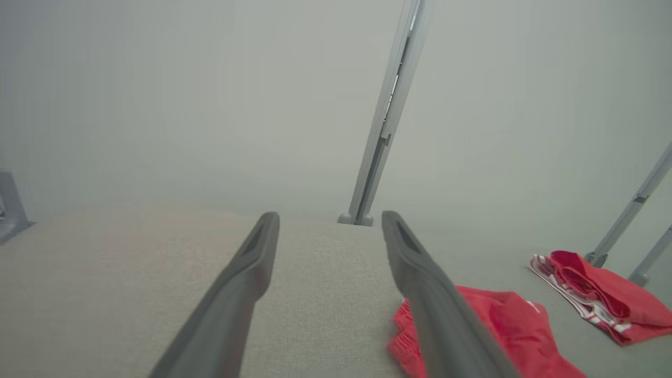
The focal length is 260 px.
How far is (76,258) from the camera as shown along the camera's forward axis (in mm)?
275

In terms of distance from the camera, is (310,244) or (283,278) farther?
(310,244)

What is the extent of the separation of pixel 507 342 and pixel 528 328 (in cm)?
2.0

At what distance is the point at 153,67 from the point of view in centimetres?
57.0

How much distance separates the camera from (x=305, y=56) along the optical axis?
596 millimetres

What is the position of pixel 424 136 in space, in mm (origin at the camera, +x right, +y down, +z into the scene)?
(250, -180, 714)

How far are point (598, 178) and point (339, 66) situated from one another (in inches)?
36.09

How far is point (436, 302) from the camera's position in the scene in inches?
2.56

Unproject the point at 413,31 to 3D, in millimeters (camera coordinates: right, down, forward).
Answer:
(188, -403, 602)

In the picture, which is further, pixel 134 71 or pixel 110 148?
pixel 110 148

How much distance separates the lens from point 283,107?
25.16 inches

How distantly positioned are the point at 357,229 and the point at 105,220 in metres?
0.38

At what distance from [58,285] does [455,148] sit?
0.82m

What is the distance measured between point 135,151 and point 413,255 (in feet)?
2.60

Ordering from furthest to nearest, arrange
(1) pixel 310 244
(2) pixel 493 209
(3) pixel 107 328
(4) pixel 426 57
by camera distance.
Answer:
1. (2) pixel 493 209
2. (4) pixel 426 57
3. (1) pixel 310 244
4. (3) pixel 107 328

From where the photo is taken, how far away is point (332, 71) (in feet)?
2.02

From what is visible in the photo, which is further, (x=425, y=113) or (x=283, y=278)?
(x=425, y=113)

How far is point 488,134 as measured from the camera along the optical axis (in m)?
0.72

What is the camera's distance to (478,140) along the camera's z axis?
73.0 centimetres

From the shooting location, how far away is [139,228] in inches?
13.60

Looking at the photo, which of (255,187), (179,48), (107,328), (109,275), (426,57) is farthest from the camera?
(255,187)

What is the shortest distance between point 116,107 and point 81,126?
109 millimetres

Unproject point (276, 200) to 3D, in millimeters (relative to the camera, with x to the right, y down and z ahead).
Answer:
(-167, -1, 748)
